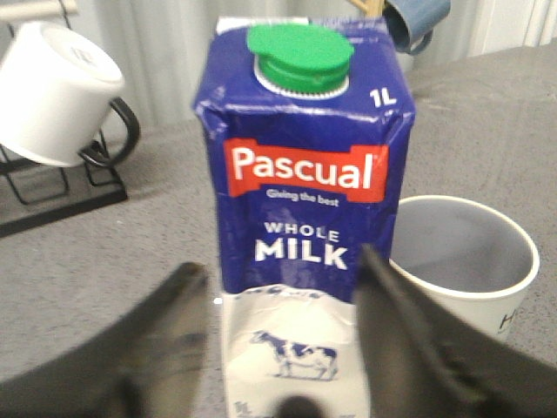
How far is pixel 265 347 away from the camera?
185mm

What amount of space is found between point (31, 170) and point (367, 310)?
48.4 cm

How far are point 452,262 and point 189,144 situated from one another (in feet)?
1.227

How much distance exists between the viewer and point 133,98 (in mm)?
582

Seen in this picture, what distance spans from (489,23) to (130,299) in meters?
0.800

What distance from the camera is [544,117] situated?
56.6cm

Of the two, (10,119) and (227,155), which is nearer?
(227,155)

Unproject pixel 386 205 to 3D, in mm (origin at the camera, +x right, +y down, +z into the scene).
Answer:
(37, 5, 147)

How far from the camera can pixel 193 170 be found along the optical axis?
0.487m

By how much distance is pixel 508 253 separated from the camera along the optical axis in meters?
0.226

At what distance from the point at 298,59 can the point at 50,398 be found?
0.105 meters

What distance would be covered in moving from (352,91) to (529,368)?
0.306 feet

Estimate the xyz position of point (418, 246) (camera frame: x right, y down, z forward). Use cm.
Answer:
(8.4, 3.4, 25.8)

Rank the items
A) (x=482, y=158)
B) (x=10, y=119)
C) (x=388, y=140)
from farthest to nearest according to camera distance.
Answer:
1. (x=482, y=158)
2. (x=10, y=119)
3. (x=388, y=140)

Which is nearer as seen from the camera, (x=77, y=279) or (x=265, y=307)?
(x=265, y=307)

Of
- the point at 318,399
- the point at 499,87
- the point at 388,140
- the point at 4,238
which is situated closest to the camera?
the point at 388,140

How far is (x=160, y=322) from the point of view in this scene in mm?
88

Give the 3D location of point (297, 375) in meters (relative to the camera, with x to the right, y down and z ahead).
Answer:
(0.008, 0.085, 0.196)

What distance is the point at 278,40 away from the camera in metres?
0.136

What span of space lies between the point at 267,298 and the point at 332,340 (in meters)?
0.036

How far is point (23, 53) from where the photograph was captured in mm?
326

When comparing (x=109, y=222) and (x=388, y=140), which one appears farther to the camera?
(x=109, y=222)

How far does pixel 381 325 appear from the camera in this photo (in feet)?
0.324
